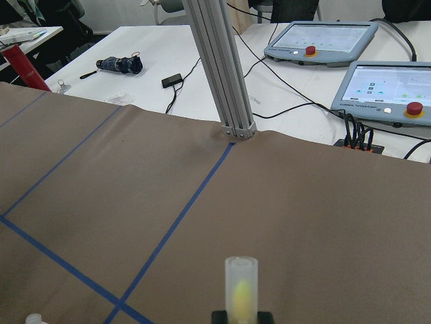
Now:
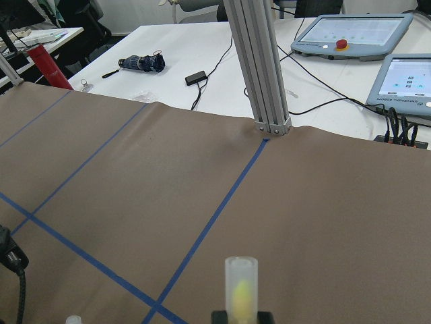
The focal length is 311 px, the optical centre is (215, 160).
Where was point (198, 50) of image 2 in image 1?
[175, 52]
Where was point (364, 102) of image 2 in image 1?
[329, 107]
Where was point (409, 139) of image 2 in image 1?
[366, 143]
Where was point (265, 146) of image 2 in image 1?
[231, 149]
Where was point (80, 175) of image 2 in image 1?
[52, 177]
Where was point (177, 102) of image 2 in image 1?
[152, 105]
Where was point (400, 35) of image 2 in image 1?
[365, 43]
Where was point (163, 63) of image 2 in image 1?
[140, 65]
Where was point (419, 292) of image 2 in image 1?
[360, 286]
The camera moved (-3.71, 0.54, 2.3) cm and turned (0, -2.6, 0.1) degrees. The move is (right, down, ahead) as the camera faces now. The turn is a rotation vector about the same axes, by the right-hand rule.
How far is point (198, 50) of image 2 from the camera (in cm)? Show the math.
Match in image 1: (175, 52)
Lens distortion: small
With the camera's turn undone = (175, 52) rotated by (0, 2.6, -0.1) degrees = (189, 53)
Shift in x = 189 - 198 = -9 px, too small to triangulate
Depth by eye ≈ 126.1 cm
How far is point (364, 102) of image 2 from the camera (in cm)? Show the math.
Match in image 1: (329, 107)
Lens distortion: small
With the camera's turn undone = (329, 107) rotated by (0, 2.6, -0.1) degrees = (345, 106)
Shift in x = 345 - 364 = -19 px
Pixels from centre = 345 - 215 = 130 px
Depth = (focal length · move right - pixels from centre · move ahead) / shift = (311 · (-3.71) - 130 · 2.3) / (-19) = (-1153.81 - 299) / (-19) = -1452.81 / (-19) = 76.5 cm
